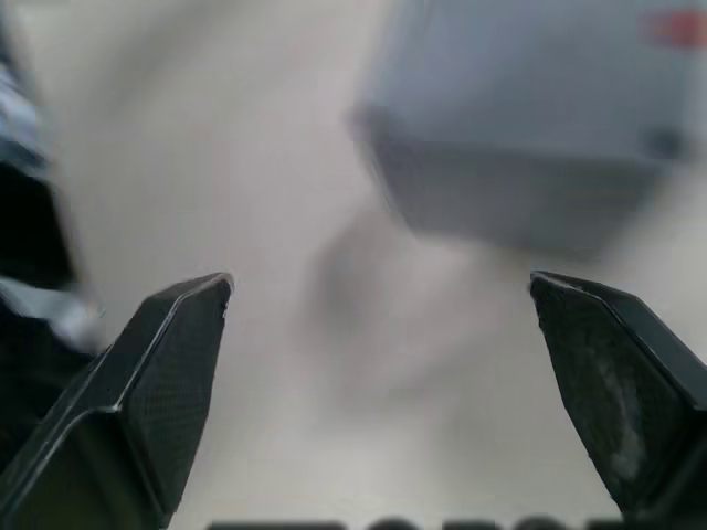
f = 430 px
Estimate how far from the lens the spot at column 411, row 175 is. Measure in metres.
The depth is 0.123 m.
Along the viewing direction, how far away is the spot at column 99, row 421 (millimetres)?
It's 56 mm away.
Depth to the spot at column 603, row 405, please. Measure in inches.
Roughly 2.9 in from the viewpoint.
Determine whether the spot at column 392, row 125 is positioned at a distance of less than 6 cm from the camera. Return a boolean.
False
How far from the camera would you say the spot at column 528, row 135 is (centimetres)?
Depth: 10.2 cm.
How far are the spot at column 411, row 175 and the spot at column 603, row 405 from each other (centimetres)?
It's about 7.5 cm.
